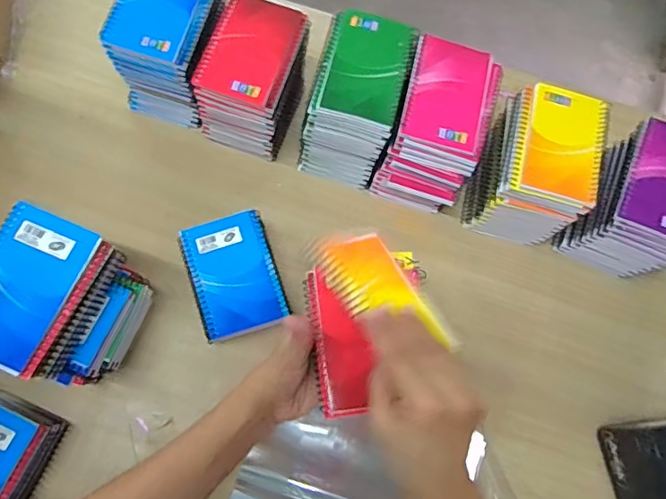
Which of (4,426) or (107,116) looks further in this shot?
(107,116)

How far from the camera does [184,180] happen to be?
0.680 metres

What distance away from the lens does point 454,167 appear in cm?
57.7

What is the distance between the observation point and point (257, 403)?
0.438 meters

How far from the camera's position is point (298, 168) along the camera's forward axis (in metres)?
0.683

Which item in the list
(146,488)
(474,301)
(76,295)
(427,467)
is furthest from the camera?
(474,301)

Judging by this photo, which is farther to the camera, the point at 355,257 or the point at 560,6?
the point at 560,6

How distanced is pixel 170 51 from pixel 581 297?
584mm

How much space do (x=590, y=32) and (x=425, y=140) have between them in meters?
2.051

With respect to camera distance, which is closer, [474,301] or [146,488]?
[146,488]

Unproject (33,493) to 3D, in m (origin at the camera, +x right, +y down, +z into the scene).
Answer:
(-0.323, 0.262, 0.526)

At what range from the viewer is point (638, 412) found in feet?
2.140

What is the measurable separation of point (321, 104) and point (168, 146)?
9.95 inches

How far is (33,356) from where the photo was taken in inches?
16.03

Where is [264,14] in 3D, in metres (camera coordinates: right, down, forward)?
(-0.080, -0.268, 0.585)

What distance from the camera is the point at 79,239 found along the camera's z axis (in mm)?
444

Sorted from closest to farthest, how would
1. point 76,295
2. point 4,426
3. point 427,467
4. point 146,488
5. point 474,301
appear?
1. point 427,467
2. point 146,488
3. point 76,295
4. point 4,426
5. point 474,301

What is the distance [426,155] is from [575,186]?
0.532 ft

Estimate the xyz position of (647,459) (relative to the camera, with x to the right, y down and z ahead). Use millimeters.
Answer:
(330, 221, 553)

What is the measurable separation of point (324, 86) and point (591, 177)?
0.303m

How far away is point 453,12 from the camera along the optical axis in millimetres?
2283

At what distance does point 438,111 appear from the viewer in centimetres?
56.4

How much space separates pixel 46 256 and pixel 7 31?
1.465 feet
